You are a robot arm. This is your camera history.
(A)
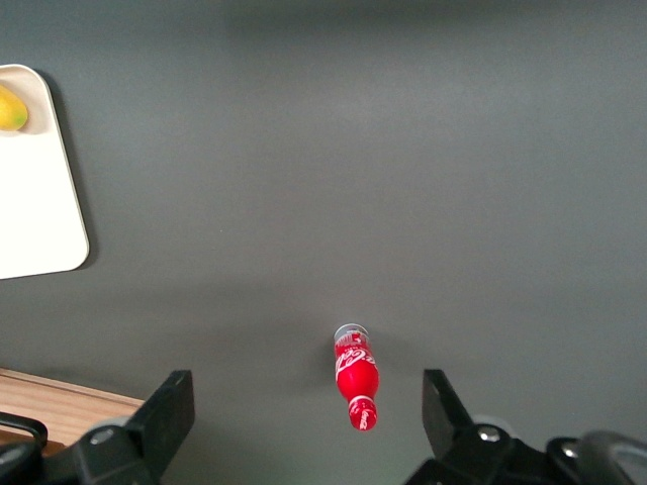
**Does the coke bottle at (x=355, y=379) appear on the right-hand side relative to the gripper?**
Yes.

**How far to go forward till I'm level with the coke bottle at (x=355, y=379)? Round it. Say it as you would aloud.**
Eleven inches.

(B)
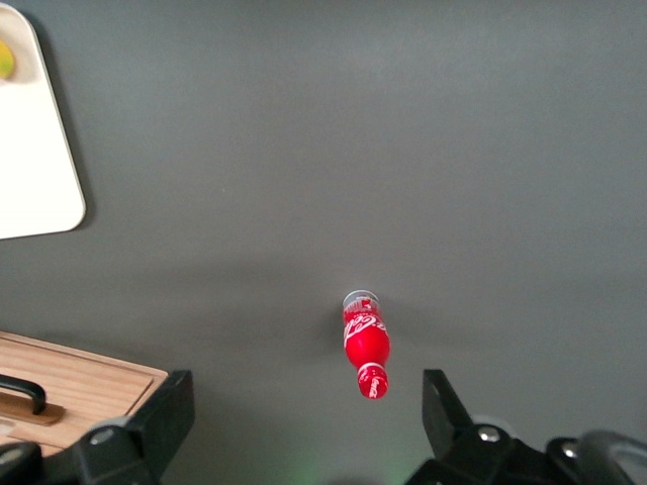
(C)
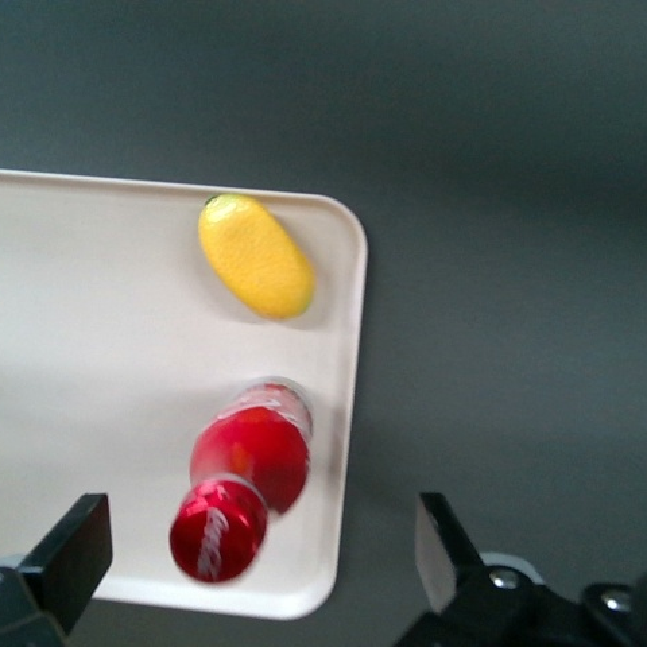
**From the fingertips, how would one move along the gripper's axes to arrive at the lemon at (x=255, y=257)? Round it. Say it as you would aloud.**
Zero inches to the left, then three inches up, then six inches forward.

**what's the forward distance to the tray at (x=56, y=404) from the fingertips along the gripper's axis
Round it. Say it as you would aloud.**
Seven inches.

